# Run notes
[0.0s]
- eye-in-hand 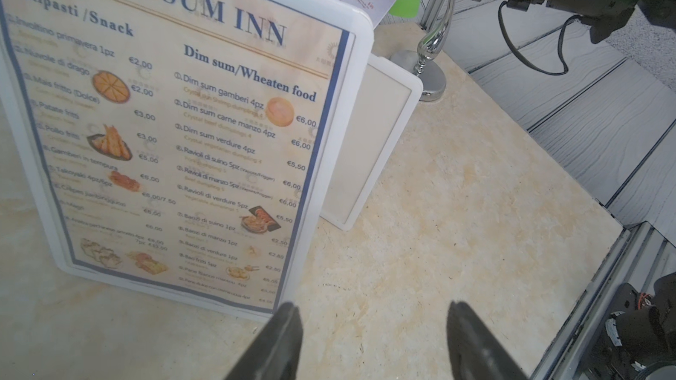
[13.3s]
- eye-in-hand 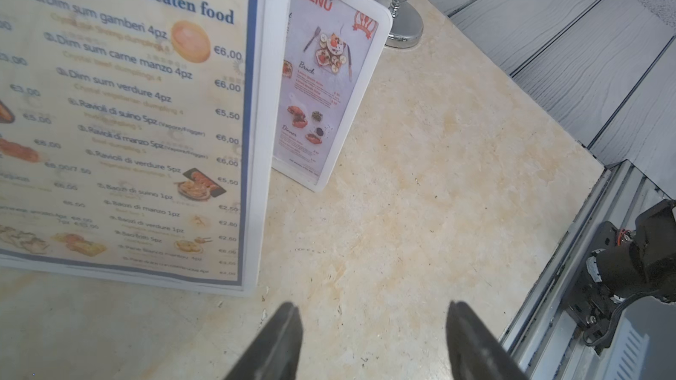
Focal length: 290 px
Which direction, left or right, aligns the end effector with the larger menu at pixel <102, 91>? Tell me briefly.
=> Horizontally, the larger menu at pixel <102, 91> is offset from the gripper to the left.
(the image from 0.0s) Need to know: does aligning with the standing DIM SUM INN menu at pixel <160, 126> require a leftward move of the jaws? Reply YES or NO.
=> YES
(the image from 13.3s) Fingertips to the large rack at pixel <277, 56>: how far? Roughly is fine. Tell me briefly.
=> The distance separating the large rack at pixel <277, 56> from the fingertips is 5 in.
